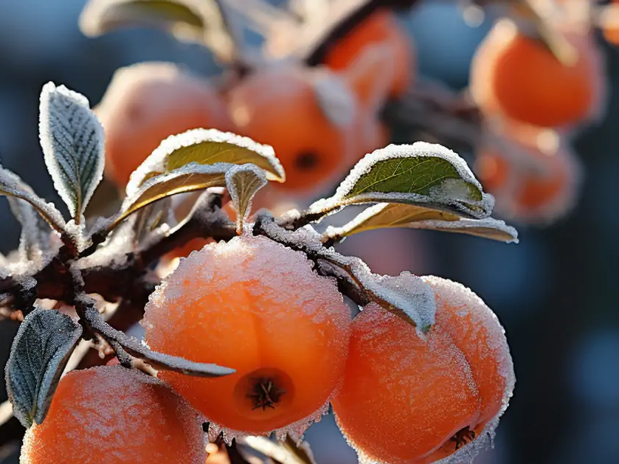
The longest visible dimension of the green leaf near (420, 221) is 3.7 centimetres.
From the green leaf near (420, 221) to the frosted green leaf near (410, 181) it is 1.3 centimetres.
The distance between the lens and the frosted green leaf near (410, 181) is 32.4 centimetres.
